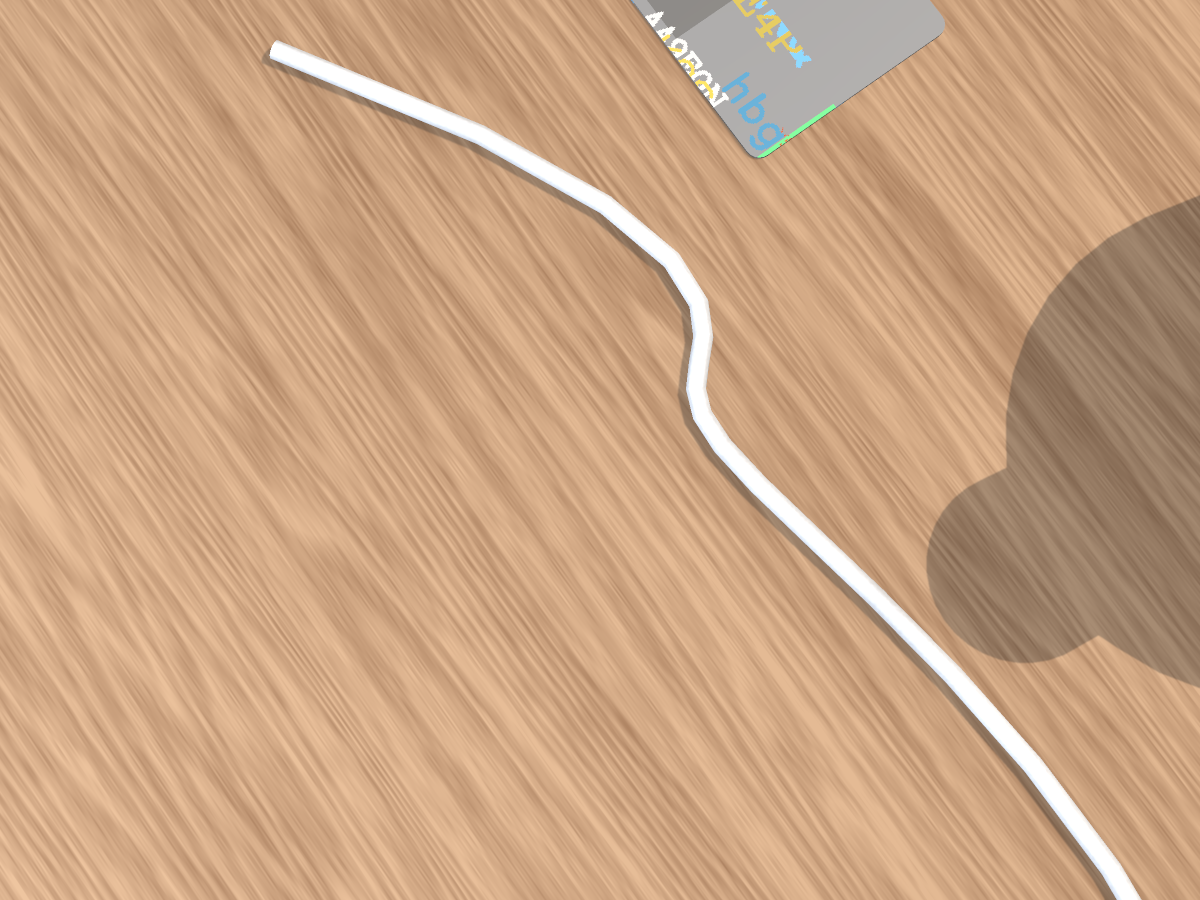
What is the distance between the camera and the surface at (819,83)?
0.399 m
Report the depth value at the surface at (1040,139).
0.398 m
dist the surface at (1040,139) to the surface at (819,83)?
0.050 m
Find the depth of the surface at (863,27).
0.401 m
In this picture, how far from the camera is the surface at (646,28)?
0.402 m
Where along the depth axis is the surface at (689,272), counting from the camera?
0.389 m
